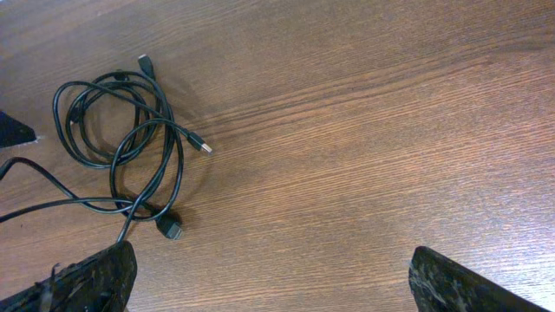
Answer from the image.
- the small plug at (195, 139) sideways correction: 94 millimeters to the left
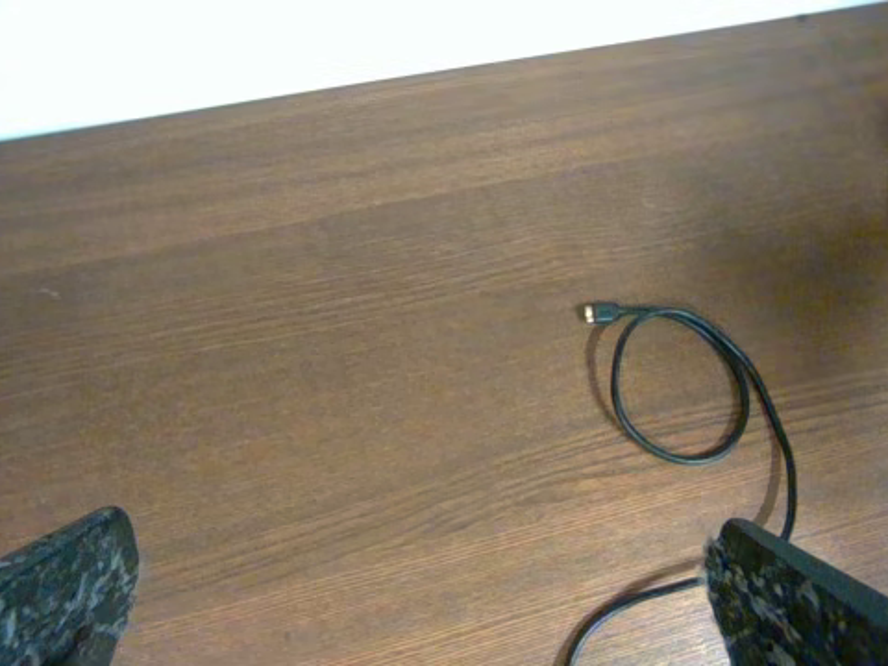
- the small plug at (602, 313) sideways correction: 133 millimeters to the right
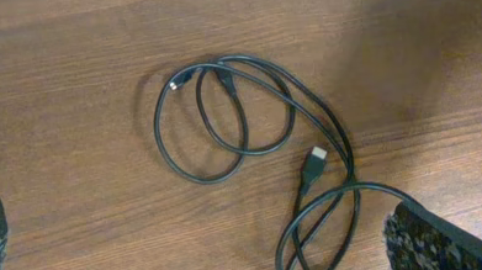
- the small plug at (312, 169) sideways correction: 113 millimeters to the right
